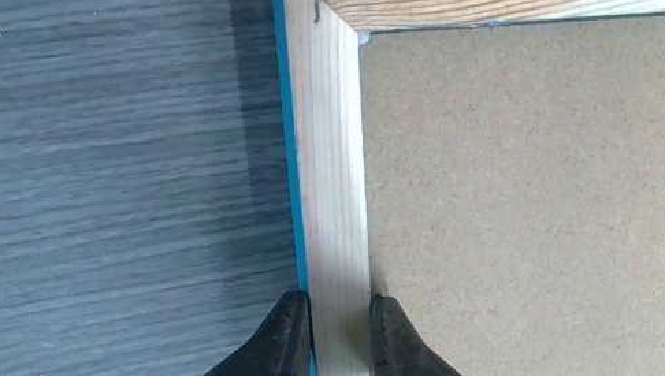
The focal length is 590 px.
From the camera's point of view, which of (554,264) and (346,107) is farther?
(554,264)

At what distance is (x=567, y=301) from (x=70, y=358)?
133 millimetres

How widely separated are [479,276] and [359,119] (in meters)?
0.054

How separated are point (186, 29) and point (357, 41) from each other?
38 millimetres

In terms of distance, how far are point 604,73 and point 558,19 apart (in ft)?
0.065

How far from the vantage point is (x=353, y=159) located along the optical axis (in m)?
0.137

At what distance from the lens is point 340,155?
0.136m

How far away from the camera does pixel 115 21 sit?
0.429 feet

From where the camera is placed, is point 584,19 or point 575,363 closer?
point 584,19

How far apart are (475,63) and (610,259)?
6.8 centimetres

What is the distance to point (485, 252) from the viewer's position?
0.154 m

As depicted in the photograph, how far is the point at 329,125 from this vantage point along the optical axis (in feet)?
0.437

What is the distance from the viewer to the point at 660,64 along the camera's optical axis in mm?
148

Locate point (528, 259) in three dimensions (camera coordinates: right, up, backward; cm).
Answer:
(5.3, -1.9, -15.6)

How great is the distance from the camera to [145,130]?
0.137m

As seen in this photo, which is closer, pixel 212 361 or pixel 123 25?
pixel 123 25

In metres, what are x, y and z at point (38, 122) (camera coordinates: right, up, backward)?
(-0.064, 0.014, -0.133)

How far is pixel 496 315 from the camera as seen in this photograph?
0.158 meters

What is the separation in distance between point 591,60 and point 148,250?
0.118 meters

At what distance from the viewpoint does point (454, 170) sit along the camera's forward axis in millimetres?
147

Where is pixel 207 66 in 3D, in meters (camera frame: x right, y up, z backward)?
(-0.028, 0.027, -0.137)
